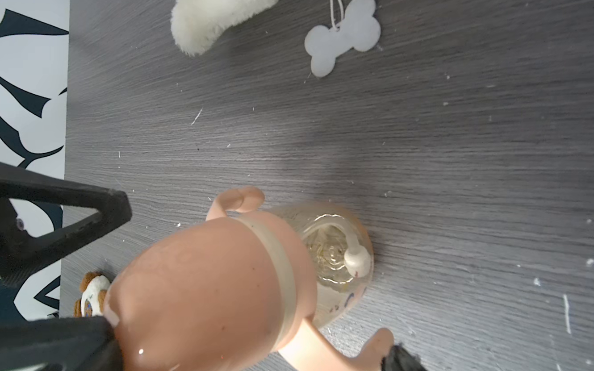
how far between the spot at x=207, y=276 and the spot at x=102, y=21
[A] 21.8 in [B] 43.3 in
[A]

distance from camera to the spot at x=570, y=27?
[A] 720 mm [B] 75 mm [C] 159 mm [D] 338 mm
[C]

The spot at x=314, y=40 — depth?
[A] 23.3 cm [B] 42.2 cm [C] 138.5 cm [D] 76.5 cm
[A]

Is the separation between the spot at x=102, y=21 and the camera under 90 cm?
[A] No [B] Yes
[B]

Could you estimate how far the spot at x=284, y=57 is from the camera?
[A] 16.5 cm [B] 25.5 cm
[B]

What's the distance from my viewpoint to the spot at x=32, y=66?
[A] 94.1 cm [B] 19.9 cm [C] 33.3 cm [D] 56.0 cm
[D]

